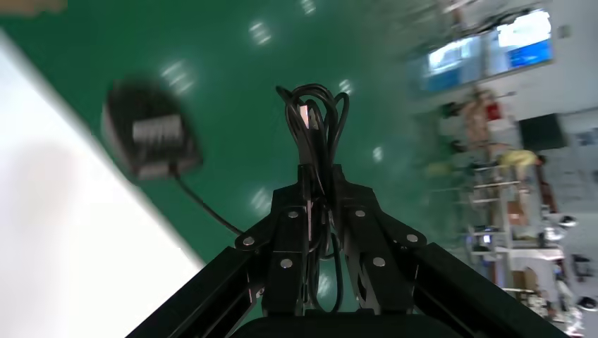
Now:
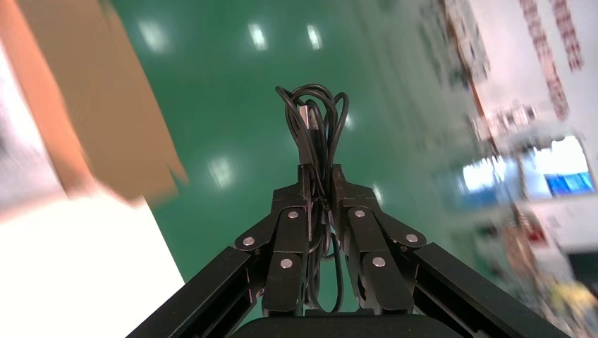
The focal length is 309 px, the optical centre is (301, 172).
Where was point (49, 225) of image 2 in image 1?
out of view
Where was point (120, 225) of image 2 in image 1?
out of view
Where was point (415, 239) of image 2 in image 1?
on the gripper
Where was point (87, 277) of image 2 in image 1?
out of view
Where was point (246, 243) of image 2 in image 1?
on the gripper
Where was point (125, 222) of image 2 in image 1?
out of view
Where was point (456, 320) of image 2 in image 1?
on the gripper
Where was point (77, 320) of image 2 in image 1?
out of view
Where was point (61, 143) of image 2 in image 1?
out of view
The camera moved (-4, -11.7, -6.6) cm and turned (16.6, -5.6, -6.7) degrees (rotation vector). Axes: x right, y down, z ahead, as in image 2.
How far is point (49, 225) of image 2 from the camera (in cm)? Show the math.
In image 1: out of view, so can't triangulate
Depth ~ 32.9 cm
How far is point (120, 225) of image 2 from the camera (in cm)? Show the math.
In image 1: out of view, so can't triangulate
Depth ~ 38.4 cm
